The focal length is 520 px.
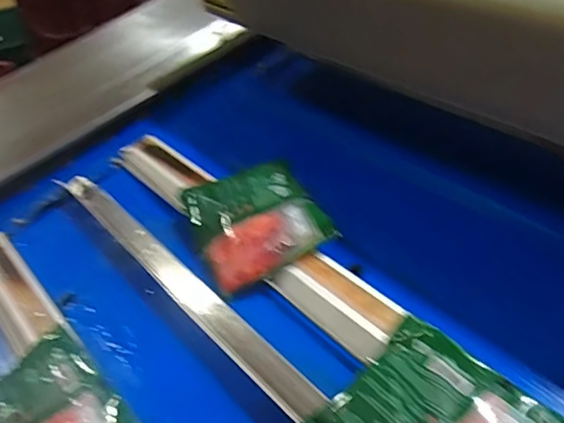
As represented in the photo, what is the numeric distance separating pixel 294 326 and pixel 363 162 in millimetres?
242

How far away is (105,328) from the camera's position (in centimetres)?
51.4

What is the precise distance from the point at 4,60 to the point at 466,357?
1.290m

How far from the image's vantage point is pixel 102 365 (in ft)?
1.558

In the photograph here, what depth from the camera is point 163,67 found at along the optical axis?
2.493 feet

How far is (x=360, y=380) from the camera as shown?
398 mm

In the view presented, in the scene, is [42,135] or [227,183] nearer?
[227,183]

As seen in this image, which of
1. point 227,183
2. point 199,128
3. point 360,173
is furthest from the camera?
point 199,128

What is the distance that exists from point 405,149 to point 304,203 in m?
0.191

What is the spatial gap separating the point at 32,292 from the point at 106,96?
318 mm

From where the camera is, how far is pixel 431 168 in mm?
620

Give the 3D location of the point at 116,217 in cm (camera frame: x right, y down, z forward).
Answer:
(-19.9, 0.7, 61.6)

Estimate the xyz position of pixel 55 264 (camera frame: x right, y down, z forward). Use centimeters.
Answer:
(-25.4, 5.9, 57.1)

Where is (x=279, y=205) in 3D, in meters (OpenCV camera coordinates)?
(-0.002, -0.006, 0.525)

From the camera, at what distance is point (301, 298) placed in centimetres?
49.3

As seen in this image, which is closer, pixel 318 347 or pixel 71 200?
pixel 318 347

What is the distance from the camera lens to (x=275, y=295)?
0.499 meters

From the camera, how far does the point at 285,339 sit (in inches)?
19.70

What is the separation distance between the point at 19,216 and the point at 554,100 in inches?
25.78

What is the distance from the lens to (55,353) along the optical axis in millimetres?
465

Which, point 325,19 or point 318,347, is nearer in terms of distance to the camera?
point 318,347

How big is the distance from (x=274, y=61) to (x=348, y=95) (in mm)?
130

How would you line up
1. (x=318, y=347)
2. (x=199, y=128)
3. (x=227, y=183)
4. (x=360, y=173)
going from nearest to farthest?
(x=318, y=347) < (x=227, y=183) < (x=360, y=173) < (x=199, y=128)
